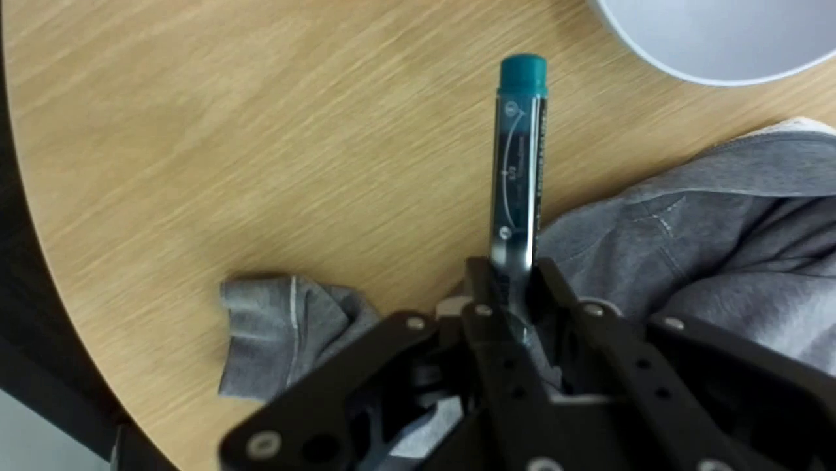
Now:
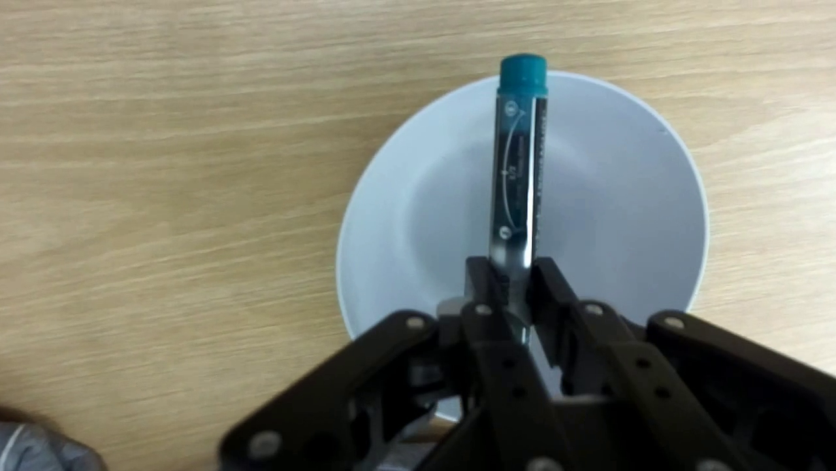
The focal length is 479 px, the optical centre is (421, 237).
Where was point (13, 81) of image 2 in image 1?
out of view
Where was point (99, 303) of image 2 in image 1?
[318, 131]
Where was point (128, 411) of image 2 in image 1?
[376, 238]
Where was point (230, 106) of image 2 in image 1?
out of view
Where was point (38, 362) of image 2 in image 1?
[285, 213]
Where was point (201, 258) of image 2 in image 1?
[396, 42]
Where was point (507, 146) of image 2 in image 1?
moved
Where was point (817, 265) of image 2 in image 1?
out of view
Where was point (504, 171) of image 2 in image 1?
moved
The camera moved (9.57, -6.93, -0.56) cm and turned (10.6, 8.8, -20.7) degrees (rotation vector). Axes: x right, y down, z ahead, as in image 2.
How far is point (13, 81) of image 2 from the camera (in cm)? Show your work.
Same point in image 1: out of view, so can't triangulate
Depth by eye ≈ 21.7 cm
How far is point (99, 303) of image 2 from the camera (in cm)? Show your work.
Same point in image 1: (318, 131)
Lens distortion: small
With the camera's turn undone = (318, 131) rotated by (-10.6, -8.8, 20.7) degrees = (273, 174)
Parallax in x = 273 − 99 = 174 px
Pixels from centre = 273 − 421 = -148 px
Depth = (focal length × move right − pixels from centre × move ahead) / parallax = (479 × 9.57 − (-148) × (-0.56)) / 174 = (4584.03 − 82.88) / 174 = 4501.15 / 174 = 25.9 cm
